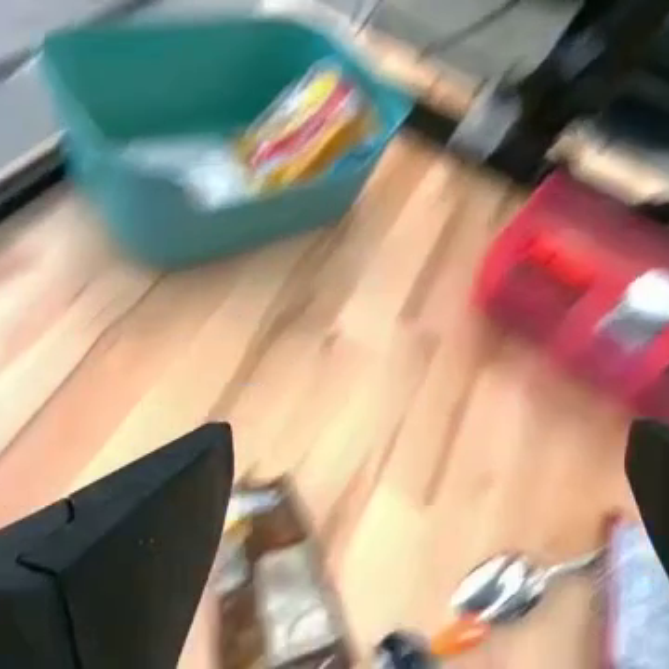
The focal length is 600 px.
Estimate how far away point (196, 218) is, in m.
0.45
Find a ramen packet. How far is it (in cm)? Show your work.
Position in the image: (316, 123)
Edges: (252, 170), (357, 91)
Apparent size = √((357 − 252)² + (170 − 91)²) = 131 px
Physical size ≈ 12.2 cm
Depth = focal length × physical size / apparent size = 600 × 12.2 / 131 = 55.9 cm
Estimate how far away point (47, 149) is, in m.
0.52
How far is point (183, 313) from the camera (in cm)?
48.0
